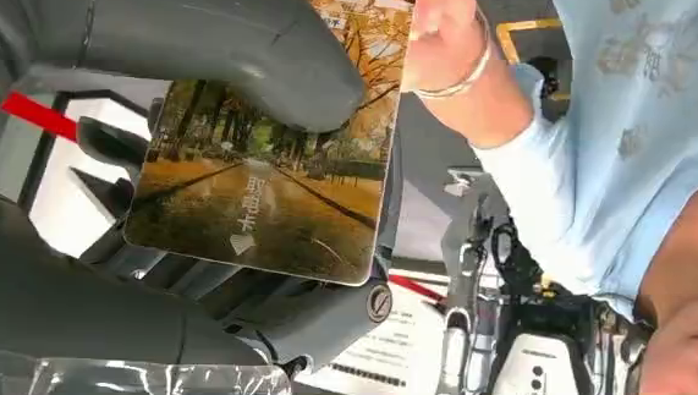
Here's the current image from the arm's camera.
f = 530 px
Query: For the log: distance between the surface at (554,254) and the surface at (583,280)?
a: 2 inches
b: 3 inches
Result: a
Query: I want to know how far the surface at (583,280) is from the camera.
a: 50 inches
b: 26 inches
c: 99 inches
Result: b
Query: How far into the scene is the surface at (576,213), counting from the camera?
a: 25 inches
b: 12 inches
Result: a
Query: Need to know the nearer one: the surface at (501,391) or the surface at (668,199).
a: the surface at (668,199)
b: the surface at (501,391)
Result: a
